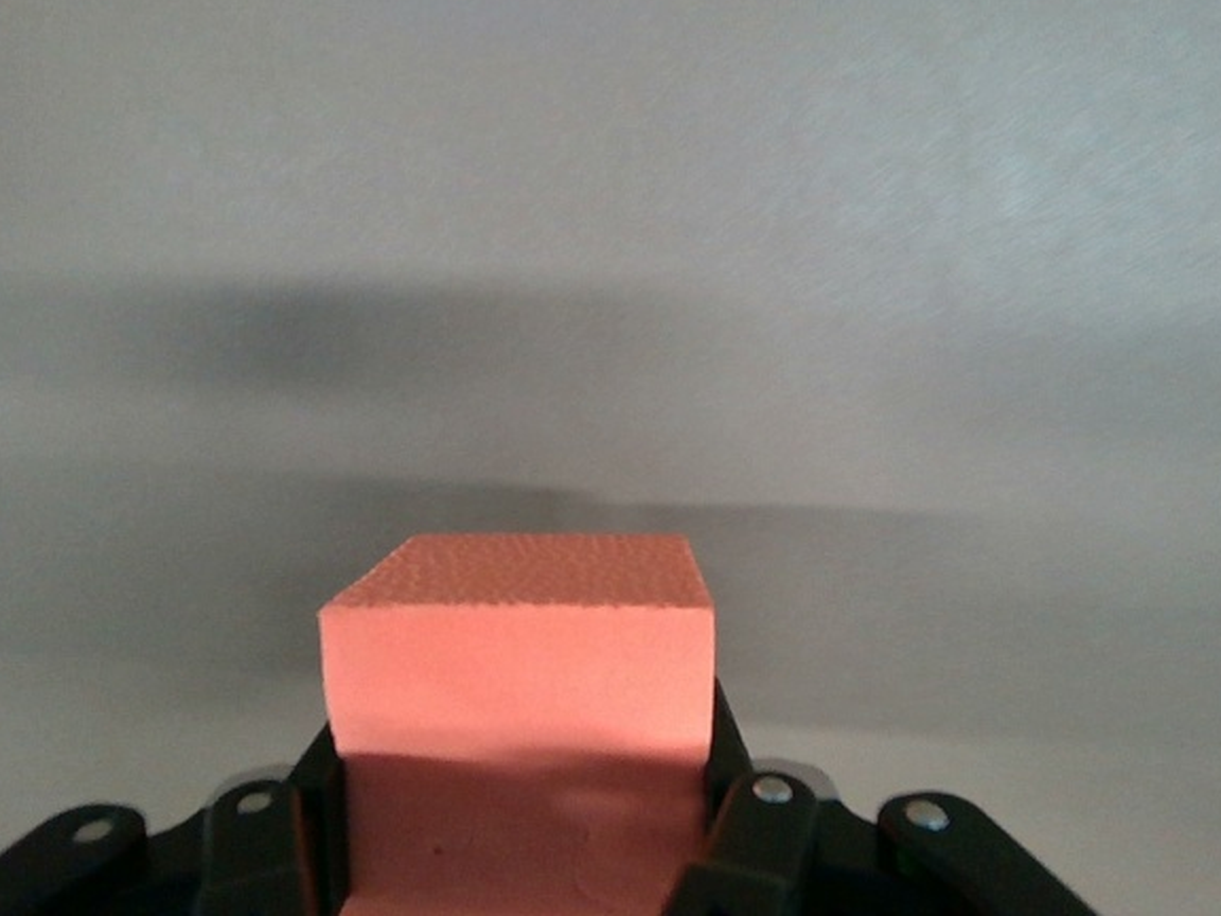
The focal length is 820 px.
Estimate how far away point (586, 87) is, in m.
0.214
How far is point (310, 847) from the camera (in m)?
0.113
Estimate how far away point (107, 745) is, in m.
0.269
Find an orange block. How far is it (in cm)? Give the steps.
Location: (518, 681)
Edges: (331, 725), (709, 725)
Size in pixels = 709 - 331 = 378 px
Actual size ~ 5.6 cm
Depth = focal length * actual size / size in pixels = 820 * 5.6 / 378 = 12.1 cm
